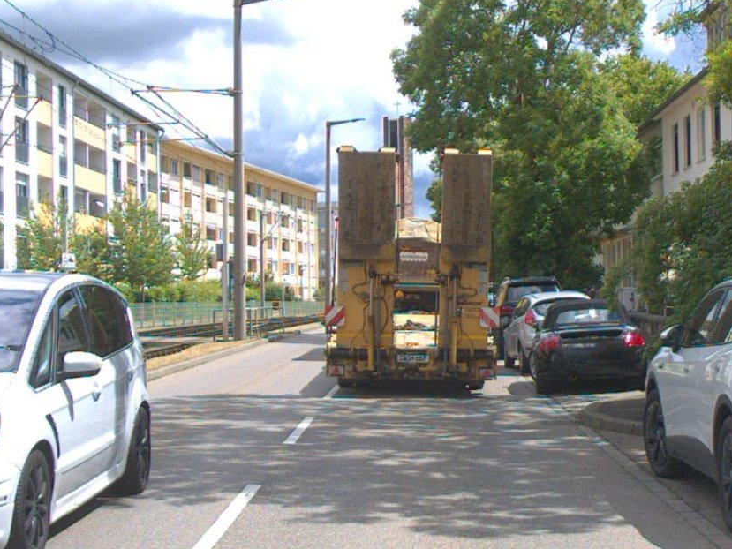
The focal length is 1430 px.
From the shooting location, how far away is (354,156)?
20434 millimetres

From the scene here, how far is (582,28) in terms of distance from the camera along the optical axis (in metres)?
52.5

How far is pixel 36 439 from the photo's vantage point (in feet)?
26.1

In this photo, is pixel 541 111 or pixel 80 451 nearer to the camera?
pixel 80 451

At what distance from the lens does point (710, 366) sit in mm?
9936

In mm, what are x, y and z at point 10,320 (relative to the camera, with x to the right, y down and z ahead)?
(-2314, 290, 9399)

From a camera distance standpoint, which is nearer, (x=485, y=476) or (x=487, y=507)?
(x=487, y=507)

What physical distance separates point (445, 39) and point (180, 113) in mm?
8259

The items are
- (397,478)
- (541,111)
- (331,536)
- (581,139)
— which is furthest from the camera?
(581,139)

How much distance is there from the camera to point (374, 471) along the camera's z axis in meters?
12.1

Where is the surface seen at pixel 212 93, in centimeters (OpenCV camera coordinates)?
(-453, -510, 4241)

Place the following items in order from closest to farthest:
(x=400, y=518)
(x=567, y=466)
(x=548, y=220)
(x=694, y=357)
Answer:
(x=400, y=518), (x=694, y=357), (x=567, y=466), (x=548, y=220)

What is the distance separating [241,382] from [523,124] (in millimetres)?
21280

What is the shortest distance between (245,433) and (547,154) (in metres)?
33.7

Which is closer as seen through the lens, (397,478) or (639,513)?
(639,513)

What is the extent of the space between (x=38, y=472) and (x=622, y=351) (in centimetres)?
1415

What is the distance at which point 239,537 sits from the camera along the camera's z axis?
890cm

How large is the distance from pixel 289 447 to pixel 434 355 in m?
6.86

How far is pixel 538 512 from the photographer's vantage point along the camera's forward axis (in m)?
9.99

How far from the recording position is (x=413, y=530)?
30.0ft

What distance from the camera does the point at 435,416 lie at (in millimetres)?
17565

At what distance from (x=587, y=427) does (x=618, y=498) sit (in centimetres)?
540

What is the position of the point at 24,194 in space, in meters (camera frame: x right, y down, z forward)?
(-17.96, -3.99, 76.04)
